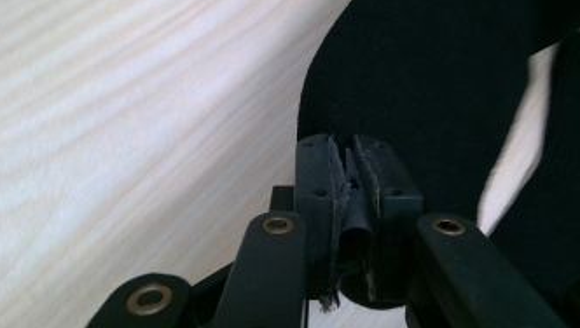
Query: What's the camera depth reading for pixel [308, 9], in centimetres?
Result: ~18.1 centimeters
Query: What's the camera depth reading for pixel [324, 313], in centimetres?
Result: ~14.4 centimeters
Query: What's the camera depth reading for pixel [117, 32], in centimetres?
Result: ~15.7 centimeters
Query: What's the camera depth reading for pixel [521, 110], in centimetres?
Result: ~19.3 centimeters
